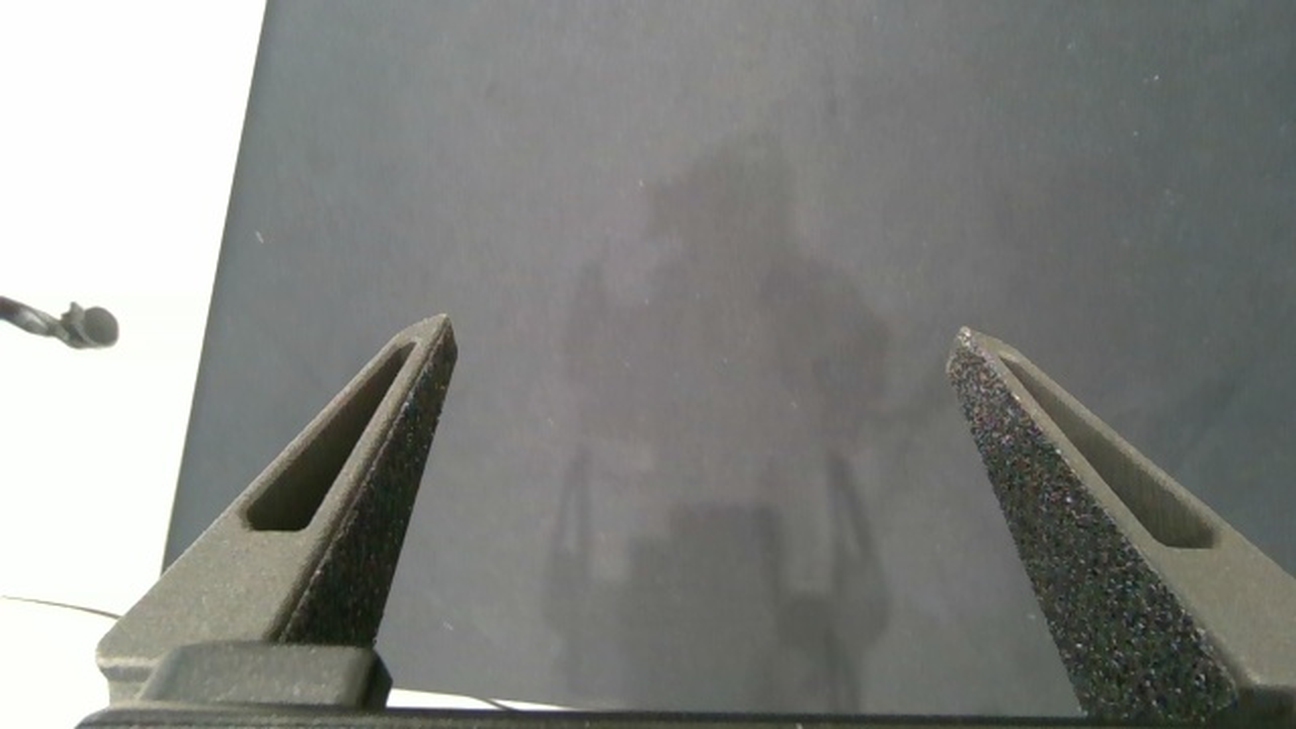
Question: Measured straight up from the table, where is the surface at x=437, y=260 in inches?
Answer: It's 0.0 inches up.

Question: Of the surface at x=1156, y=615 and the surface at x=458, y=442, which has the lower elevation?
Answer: The surface at x=458, y=442 is lower.

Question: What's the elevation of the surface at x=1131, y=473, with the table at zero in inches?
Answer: It's 6.8 inches up.

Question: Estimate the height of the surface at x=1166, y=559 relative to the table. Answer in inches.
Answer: It's 7.3 inches up.

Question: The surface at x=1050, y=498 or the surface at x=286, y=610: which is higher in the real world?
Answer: The surface at x=286, y=610 is higher.

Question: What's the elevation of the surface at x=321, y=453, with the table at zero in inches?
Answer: It's 7.3 inches up.

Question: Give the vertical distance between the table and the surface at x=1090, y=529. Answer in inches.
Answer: It's 7.0 inches up.

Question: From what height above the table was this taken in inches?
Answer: The camera is at 10.6 inches.

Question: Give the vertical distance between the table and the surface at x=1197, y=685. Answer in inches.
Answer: Its height is 7.5 inches.

